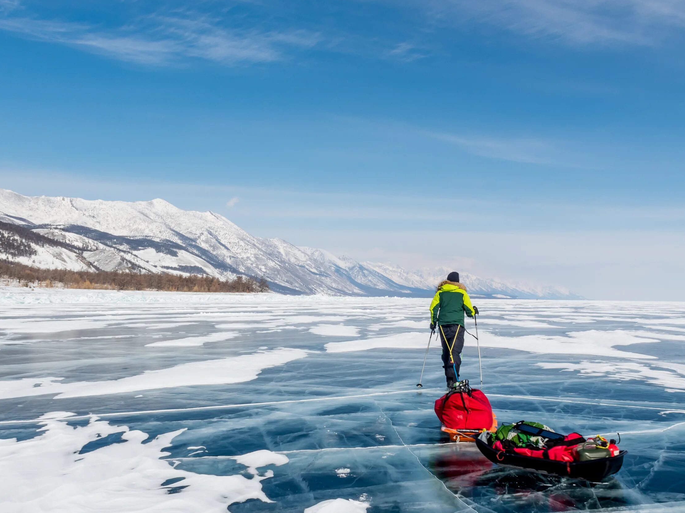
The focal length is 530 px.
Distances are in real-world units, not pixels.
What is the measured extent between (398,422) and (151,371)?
6.23m

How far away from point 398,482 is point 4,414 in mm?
5946

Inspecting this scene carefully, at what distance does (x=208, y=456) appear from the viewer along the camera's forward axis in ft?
19.6

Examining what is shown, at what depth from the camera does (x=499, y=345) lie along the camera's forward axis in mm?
17299

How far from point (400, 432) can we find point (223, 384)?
4.30 metres

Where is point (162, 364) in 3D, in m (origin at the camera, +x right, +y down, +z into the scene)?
(-4.18, 2.52, 12.37)

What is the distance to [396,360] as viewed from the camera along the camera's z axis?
44.9ft

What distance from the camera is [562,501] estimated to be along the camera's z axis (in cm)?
487

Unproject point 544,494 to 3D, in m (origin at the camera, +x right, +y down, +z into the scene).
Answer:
(1.92, 2.26, 5.03)

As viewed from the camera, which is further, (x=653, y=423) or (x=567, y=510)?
(x=653, y=423)

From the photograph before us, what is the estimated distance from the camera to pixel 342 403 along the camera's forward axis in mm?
8797

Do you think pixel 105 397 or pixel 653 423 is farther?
pixel 105 397

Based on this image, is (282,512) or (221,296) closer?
(282,512)

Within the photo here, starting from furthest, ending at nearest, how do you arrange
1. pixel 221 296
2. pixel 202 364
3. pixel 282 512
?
1. pixel 221 296
2. pixel 202 364
3. pixel 282 512

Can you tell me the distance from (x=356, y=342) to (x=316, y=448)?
11.3 metres

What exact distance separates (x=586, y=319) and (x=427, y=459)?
29.9 m

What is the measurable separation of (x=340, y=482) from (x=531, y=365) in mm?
8945

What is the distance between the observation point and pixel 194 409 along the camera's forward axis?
819 centimetres

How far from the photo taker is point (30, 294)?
45072mm

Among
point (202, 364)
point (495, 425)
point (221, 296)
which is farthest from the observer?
point (221, 296)

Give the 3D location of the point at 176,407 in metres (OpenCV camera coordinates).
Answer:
(-2.58, 2.36, 8.29)

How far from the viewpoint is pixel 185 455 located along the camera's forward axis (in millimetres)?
6000

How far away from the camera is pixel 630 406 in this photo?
8498 mm
